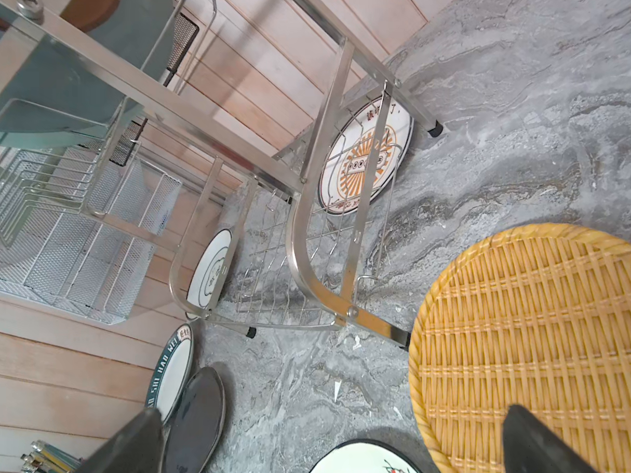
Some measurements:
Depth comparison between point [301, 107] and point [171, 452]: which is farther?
Point [301, 107] is the more distant one.

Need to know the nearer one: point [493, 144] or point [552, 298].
Point [552, 298] is the nearer one.

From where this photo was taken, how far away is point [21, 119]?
20.2 cm or so.

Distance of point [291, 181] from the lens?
Close to 26.5 cm.

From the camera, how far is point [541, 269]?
I'd say 23.7 cm.

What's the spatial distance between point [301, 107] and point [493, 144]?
About 47.7 cm, straight-line.

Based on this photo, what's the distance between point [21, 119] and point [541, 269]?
Just about 33.6 cm.

